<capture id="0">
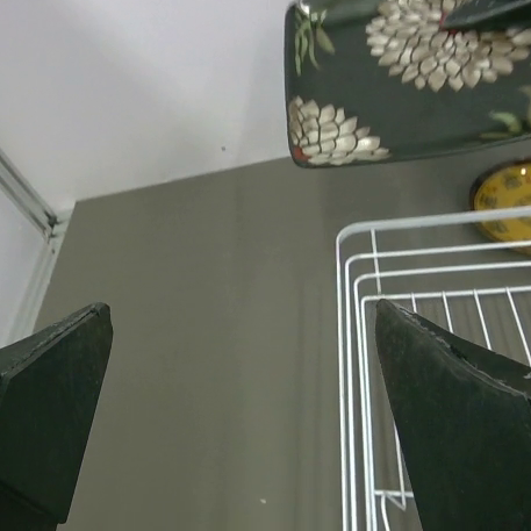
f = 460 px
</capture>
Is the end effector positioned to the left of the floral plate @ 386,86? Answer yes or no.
yes
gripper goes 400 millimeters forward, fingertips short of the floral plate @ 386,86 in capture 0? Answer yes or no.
no
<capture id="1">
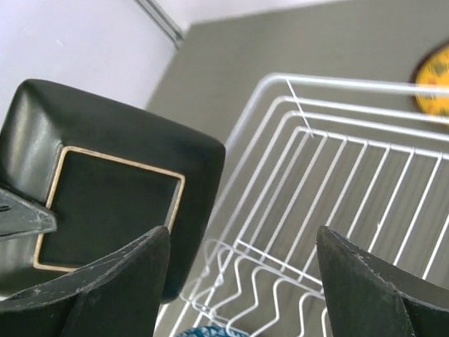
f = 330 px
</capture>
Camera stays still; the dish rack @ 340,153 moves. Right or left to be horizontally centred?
left
